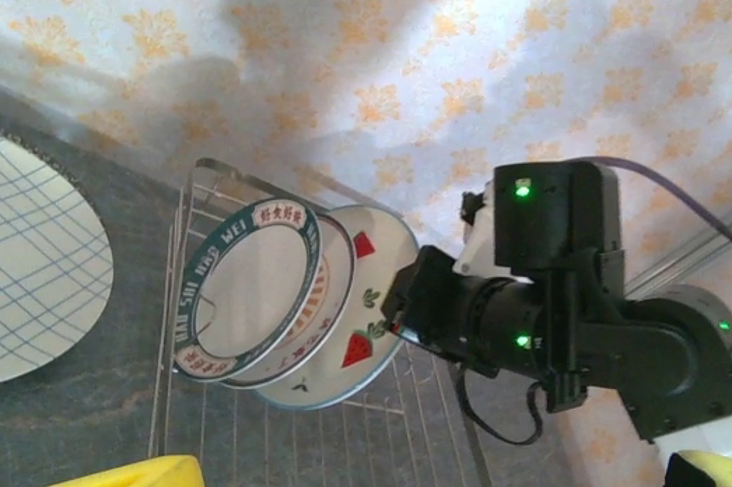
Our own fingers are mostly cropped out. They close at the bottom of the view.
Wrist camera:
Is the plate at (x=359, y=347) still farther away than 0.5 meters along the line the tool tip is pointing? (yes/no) No.
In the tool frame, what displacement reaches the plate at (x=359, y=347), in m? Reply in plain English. The TCP reaches the plate at (x=359, y=347) after a tool-frame translation of 0.061 meters left, 0.177 meters down and 0.313 meters forward.
